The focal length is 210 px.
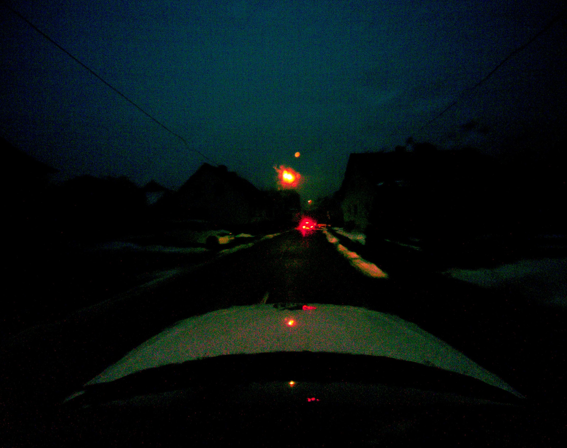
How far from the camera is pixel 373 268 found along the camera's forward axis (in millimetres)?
6080

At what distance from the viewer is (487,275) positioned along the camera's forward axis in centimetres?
494

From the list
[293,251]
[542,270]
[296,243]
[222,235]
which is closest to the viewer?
[542,270]

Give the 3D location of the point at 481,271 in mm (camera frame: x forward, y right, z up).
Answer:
(5285, 4825, -1189)

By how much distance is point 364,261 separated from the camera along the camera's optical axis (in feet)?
21.8

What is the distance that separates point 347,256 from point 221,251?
20.8 feet

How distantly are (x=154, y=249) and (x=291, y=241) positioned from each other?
9.00 metres

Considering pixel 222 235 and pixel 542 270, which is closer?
pixel 542 270

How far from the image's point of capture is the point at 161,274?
6322mm

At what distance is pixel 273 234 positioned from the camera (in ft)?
80.2

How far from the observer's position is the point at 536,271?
4.93 m

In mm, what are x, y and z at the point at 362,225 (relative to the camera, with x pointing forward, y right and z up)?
(22846, 8105, -279)

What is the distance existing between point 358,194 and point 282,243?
41.2 ft

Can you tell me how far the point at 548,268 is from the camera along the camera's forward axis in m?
5.11

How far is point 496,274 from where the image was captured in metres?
4.99

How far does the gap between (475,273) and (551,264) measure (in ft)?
6.79

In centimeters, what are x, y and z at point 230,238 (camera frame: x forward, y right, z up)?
(1350, -366, -101)

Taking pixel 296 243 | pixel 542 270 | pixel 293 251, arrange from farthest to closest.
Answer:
pixel 296 243, pixel 293 251, pixel 542 270

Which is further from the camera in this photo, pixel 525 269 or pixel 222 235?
pixel 222 235

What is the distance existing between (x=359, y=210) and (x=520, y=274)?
19.0 metres

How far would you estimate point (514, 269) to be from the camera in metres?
5.18

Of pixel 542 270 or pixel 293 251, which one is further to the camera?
pixel 293 251

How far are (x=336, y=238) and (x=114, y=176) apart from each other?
15733mm
